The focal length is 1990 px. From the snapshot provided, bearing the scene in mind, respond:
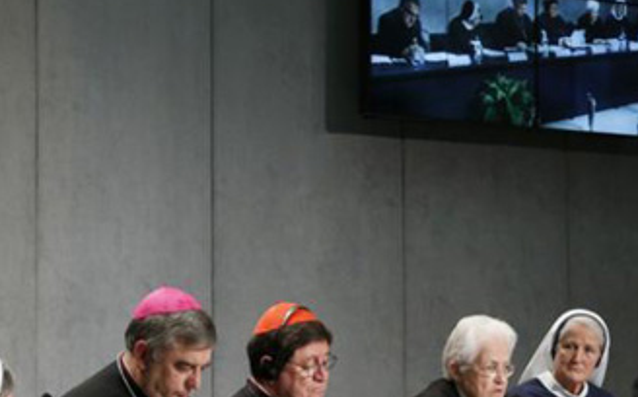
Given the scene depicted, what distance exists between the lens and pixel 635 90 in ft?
29.5

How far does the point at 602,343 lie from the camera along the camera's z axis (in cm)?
662

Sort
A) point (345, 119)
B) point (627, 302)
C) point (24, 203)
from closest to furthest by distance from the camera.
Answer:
1. point (24, 203)
2. point (345, 119)
3. point (627, 302)

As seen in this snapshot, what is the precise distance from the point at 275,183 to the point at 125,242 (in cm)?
83

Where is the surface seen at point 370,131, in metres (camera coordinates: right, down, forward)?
(0.21, -0.27, 8.05)

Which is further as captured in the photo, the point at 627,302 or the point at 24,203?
the point at 627,302

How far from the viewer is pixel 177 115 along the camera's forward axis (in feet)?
23.7

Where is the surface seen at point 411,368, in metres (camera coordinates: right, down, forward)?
(0.38, 0.70, 8.17)

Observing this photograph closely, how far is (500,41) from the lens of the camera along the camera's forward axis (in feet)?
27.0

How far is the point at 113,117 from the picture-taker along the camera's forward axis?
275 inches

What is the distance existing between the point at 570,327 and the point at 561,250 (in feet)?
7.98

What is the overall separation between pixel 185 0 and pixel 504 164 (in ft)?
6.57

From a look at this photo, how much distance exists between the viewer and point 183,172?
7241 millimetres

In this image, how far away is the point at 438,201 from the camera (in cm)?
837

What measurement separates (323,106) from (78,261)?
57.3 inches

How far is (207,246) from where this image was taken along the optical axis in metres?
7.31

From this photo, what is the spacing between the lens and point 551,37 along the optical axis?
8.51 meters

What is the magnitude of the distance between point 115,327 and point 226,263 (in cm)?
62

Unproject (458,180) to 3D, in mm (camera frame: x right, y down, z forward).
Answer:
(586, -78, 8458)

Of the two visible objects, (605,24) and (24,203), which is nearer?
(24,203)

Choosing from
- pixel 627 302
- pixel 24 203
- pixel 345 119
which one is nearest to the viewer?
pixel 24 203

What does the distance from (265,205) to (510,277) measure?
1555mm

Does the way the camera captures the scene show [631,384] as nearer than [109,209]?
No
